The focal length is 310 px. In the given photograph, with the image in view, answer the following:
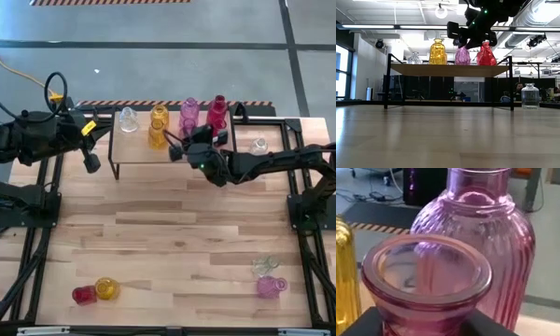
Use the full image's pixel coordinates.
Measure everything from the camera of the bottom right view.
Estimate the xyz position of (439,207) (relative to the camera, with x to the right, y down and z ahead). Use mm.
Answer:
(-4, -20, 149)

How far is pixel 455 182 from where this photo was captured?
0.143 metres

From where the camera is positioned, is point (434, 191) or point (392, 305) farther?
point (434, 191)

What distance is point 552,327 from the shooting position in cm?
23.7

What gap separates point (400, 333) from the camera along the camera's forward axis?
88 millimetres

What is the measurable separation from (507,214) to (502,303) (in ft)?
0.138

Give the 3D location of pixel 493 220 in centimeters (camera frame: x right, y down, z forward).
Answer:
(1.9, -1.3, 14.1)

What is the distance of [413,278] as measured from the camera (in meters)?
0.101

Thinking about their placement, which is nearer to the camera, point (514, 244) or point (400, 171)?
point (514, 244)

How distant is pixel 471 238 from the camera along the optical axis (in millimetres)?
139

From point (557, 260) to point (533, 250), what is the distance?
7.225 feet

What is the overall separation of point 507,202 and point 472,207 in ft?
0.058

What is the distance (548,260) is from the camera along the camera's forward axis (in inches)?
88.29

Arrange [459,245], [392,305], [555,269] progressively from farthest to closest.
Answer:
[555,269]
[459,245]
[392,305]

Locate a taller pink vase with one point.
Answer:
(480, 211)

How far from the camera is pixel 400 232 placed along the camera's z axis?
2.441m

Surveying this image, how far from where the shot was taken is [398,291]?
3.26 inches
